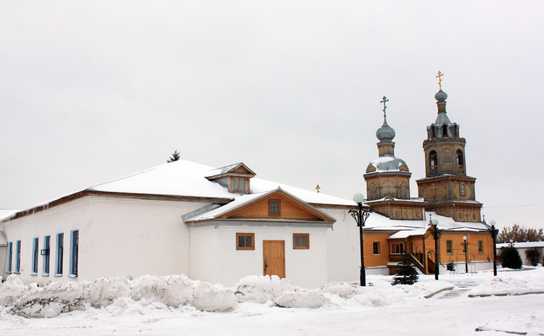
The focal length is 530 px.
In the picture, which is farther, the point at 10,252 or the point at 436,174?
the point at 436,174

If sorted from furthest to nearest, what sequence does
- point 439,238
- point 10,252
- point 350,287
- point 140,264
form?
point 439,238
point 10,252
point 140,264
point 350,287

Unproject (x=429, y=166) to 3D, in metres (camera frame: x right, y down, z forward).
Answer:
(17.75, -0.12, 59.62)

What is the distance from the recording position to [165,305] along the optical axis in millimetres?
14125

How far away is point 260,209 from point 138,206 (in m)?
5.10

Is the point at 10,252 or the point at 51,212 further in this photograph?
the point at 10,252

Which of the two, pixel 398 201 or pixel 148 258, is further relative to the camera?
pixel 398 201

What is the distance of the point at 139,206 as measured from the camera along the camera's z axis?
22094 millimetres

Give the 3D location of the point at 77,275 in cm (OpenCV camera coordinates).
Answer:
(-789, 436, 2138)

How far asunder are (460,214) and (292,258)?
38320 millimetres

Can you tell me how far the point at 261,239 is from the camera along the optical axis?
22375 millimetres

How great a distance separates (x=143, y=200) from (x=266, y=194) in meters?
5.20

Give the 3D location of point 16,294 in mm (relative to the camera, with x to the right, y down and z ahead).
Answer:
(-6603, 3269, 13625)

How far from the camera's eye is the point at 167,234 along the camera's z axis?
22.7 metres

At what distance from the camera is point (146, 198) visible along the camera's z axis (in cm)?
2208

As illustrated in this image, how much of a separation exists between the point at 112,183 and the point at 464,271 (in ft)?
108

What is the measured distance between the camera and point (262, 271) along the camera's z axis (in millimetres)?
22078

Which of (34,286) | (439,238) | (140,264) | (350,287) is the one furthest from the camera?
(439,238)

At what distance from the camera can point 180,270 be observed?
74.9ft

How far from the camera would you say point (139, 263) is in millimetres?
21750

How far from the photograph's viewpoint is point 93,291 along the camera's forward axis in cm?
1403

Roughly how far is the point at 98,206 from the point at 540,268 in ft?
119

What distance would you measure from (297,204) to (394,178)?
100 feet
